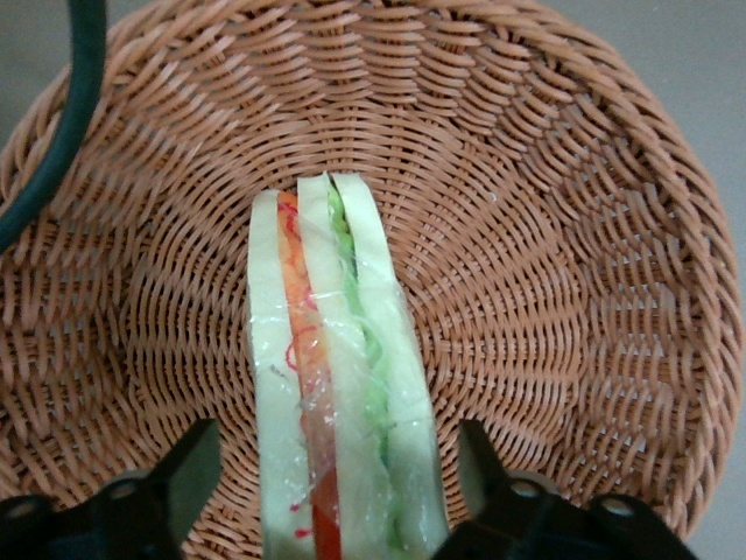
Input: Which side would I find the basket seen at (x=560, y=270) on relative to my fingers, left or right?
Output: Right.
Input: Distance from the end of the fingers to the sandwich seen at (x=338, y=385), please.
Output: 0.042 meters.
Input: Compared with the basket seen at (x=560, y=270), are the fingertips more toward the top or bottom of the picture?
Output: Bottom.
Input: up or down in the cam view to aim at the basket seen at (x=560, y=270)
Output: Up.
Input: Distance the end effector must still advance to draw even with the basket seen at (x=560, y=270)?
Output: 0.049 meters.
